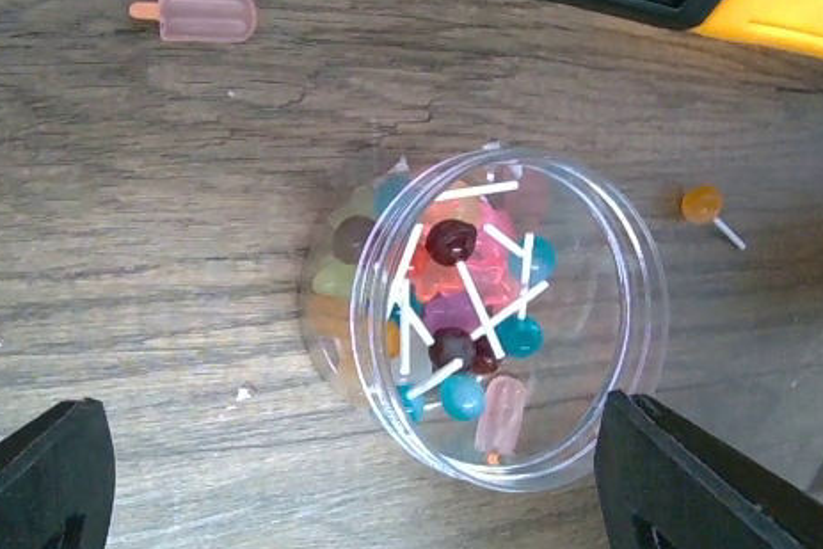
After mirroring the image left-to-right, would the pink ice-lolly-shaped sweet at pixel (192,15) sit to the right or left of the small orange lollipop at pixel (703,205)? Right
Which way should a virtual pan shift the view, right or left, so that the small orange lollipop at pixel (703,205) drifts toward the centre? Right
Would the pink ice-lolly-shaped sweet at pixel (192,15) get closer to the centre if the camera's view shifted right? No
